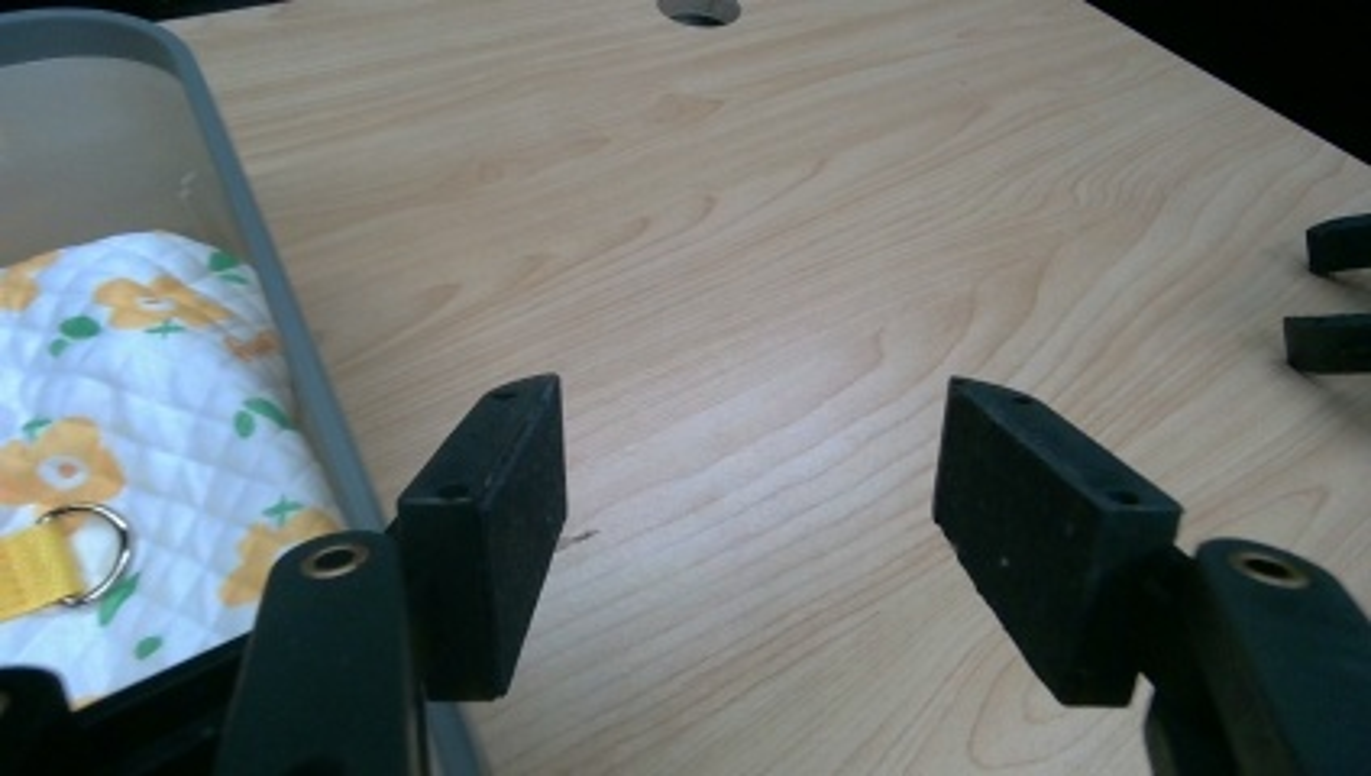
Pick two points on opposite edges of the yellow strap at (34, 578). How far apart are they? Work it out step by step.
Real size ≈ 1.8 cm
Edge pixels: (20, 534), (43, 605)
Apparent size = √((43 − 20)² + (605 − 534)²) = 75 px
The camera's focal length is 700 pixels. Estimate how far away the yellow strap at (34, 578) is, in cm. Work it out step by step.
Depth = focal length × real size ÷ apparent size = 700 × 1.8 ÷ 75 = 16.8 cm
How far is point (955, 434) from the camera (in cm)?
9.6
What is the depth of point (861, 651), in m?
0.200
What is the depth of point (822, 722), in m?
0.188
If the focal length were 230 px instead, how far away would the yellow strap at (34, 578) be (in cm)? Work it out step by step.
Depth = focal length × real size ÷ apparent size = 230 × 1.8 ÷ 75 = 5.5 cm
